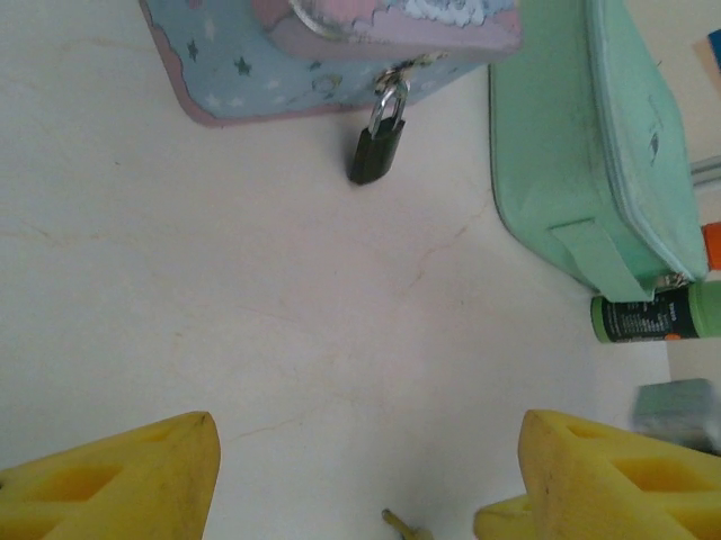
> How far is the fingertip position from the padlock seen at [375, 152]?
15.7 centimeters
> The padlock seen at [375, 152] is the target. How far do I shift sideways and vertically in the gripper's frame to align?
right by 0.4 centimeters, up by 2.5 centimeters
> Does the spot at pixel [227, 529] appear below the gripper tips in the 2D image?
yes
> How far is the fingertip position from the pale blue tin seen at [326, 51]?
11.4 centimeters
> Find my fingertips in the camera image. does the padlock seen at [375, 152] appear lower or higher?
higher
